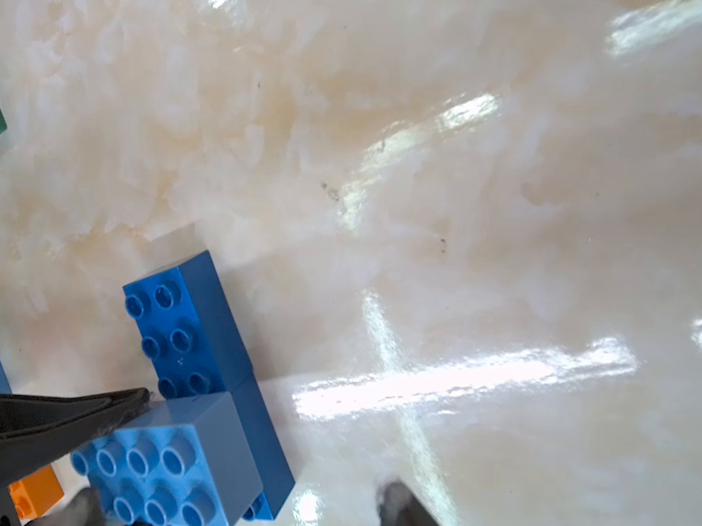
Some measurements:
Q1. the camera and the spot at pixel <545, 1> less than 20 centimeters apart? Answer yes or no.
A1. Yes.

Q2. Let me know the depth of the spot at pixel <17, 234>.
A2. 20.6 centimeters.

Q3. camera to the spot at pixel <113, 439> distance pls
A3. 14.1 centimeters.

Q4. From the camera, how far is the spot at pixel <650, 372>?
A4. 14.1 centimeters.

Q5. How far does the spot at pixel <545, 1> sit from the spot at pixel <113, 439>?
A5. 16.7 centimeters.

Q6. I'd like the distance from the camera to the spot at pixel <300, 438>.
A6. 18.2 centimeters.

